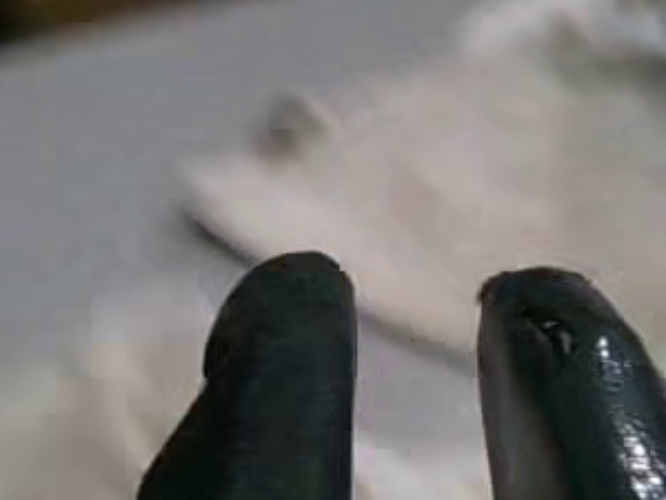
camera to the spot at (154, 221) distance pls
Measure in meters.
0.391 meters

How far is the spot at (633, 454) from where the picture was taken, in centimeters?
6.5 centimeters

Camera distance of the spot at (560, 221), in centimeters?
35.7 centimeters

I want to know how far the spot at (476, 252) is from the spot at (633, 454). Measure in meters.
0.285 meters

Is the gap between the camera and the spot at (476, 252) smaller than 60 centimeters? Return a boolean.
True

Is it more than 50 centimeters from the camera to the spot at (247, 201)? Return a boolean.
False

